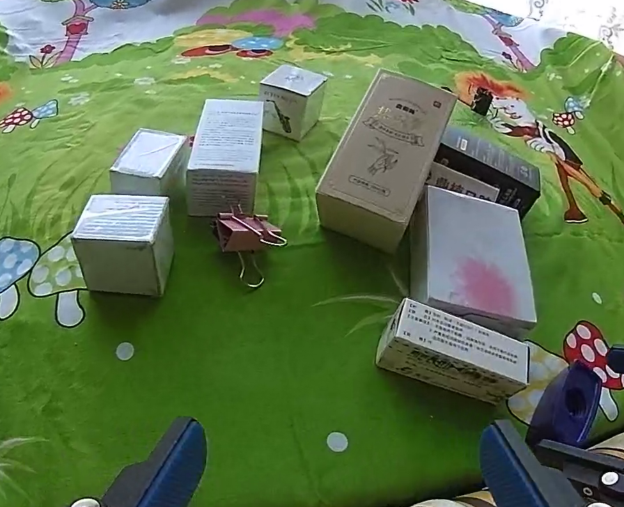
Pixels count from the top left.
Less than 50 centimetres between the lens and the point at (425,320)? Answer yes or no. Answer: yes
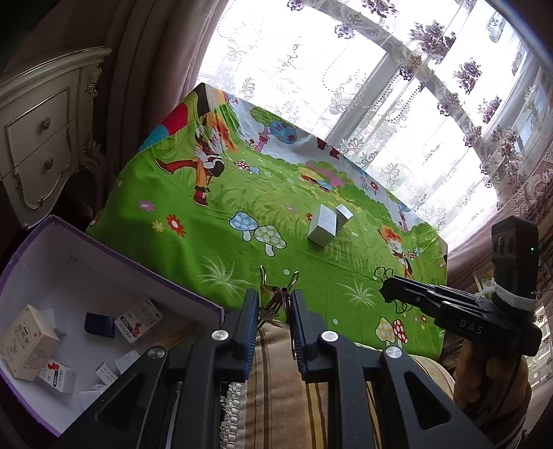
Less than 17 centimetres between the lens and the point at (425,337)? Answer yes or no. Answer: no
